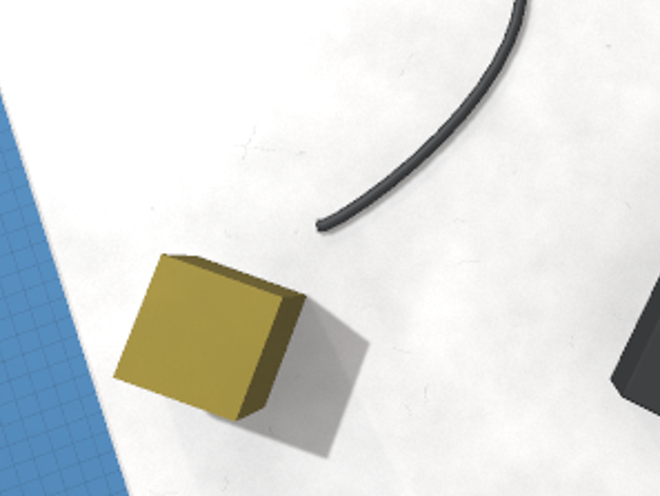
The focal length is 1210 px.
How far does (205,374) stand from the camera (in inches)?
16.98

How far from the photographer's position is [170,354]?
43.4 cm

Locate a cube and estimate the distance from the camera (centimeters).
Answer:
(210,336), 43.1 centimeters

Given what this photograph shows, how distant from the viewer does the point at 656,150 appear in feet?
1.476

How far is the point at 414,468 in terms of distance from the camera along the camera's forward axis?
0.463 m

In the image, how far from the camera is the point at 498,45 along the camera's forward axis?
46.1cm
